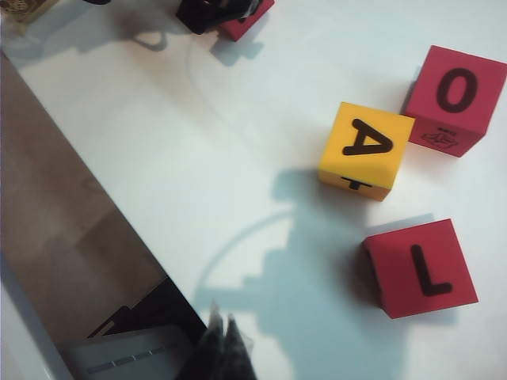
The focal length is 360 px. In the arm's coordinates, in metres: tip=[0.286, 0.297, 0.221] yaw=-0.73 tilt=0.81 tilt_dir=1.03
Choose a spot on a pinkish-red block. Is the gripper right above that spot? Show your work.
Pinkish-red block: at (456, 91)
Going straight down, the gripper lands at: (297, 295)
Gap right in the picture ≈ 0.109 m
Gap up in the picture ≈ 0.133 m
Picture right, in the arm's axes = (cos(yaw), sin(yaw)) = (cos(-0.73), sin(-0.73)) = (0.745, -0.667)
Picture up, in the arm's axes = (-sin(yaw), cos(yaw)) = (0.667, 0.745)
Move = gap right × picture right + gap up × picture up = 0.109 × (0.745, -0.667) + 0.133 × (0.667, 0.745) = (0.170, 0.026) m
New position = tip + move = (0.286, 0.297) + (0.170, 0.026) = (0.456, 0.323) m
Distance to move = √(0.170² + 0.026²) = 0.172 m
Lined up (within 0.02 m)? 0.172 ≥ 0.02, so no
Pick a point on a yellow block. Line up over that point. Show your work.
Yellow block: at (368, 138)
Going straight down, the gripper lands at: (297, 295)
Gap right in the picture ≈ 0.054 m
Gap up in the picture ≈ 0.105 m
Picture right, in the arm's axes = (cos(yaw), sin(yaw)) = (cos(-0.73), sin(-0.73)) = (0.745, -0.667)
Picture up, in the arm's axes = (-sin(yaw), cos(yaw)) = (0.667, 0.745)
Move = gap right × picture right + gap up × picture up = 0.054 × (0.745, -0.667) + 0.105 × (0.667, 0.745) = (0.110, 0.042) m
New position = tip + move = (0.286, 0.297) + (0.110, 0.042) = (0.396, 0.339) m
Distance to move = √(0.110² + 0.042²) = 0.118 m
Lined up to begin with (within 0.02 m)? 0.118 ≥ 0.02, so no
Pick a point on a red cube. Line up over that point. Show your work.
Red cube: at (236, 28)
Going straight down, the gripper lands at: (297, 295)
Gap right in the picture ≈ -0.050 m
Gap up in the picture ≈ 0.227 m
Picture right, in the arm's axes = (cos(yaw), sin(yaw)) = (cos(-0.73), sin(-0.73)) = (0.745, -0.667)
Picture up, in the arm's axes = (-sin(yaw), cos(yaw)) = (0.667, 0.745)
Move = gap right × picture right + gap up × picture up = -0.050 × (0.745, -0.667) + 0.227 × (0.667, 0.745) = (0.114, 0.202) m
New position = tip + move = (0.286, 0.297) + (0.114, 0.202) = (0.400, 0.499) m
Distance to move = √(0.114² + 0.202²) = 0.232 m
Lined up to begin with (within 0.02 m)? 0.232 ≥ 0.02, so no
